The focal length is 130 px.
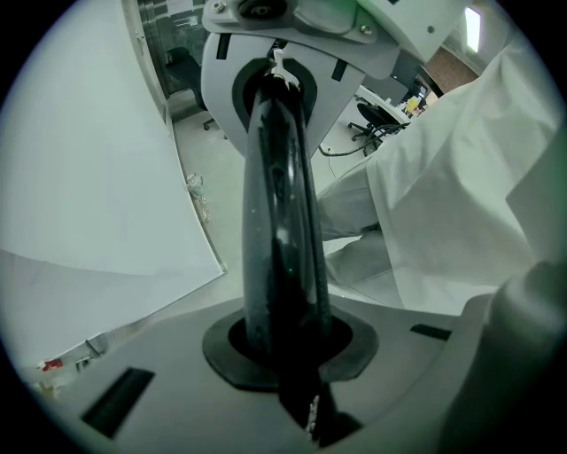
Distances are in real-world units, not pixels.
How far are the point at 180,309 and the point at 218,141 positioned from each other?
1.695 m

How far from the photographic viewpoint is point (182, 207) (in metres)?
0.895

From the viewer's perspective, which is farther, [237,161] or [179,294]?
[237,161]

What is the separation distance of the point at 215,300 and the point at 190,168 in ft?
4.157

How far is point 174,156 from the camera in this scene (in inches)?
40.08

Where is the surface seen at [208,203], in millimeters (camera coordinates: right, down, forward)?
(-681, -191, 1078)

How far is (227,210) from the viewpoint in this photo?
1086 millimetres

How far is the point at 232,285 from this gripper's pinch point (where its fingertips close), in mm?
983

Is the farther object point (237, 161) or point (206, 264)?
point (237, 161)

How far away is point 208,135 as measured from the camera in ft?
4.293

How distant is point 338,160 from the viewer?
162.5 cm

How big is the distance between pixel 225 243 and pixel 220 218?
22.0 cm

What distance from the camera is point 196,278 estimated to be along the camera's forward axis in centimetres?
78.3

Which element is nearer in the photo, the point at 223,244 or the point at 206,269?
the point at 206,269

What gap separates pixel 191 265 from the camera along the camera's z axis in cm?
80.3

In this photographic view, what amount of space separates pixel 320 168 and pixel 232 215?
44.43 inches

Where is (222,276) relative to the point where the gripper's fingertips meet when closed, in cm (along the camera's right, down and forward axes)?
(-48.4, 33.2, 81.0)

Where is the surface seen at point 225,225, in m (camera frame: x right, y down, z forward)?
(-0.497, 0.005, 1.044)

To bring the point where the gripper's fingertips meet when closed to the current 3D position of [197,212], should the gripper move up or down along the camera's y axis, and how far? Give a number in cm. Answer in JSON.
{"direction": "up", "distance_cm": 16.1}

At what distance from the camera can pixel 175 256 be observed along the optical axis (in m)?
0.791

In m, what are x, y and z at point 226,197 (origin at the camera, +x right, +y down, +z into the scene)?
(-0.530, -0.248, 1.121)

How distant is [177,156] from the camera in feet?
3.431

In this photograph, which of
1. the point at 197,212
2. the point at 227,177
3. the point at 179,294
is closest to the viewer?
the point at 179,294

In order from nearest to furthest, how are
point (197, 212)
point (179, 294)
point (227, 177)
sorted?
point (179, 294) → point (197, 212) → point (227, 177)

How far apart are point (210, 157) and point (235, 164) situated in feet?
1.004

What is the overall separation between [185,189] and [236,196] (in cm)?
44.9
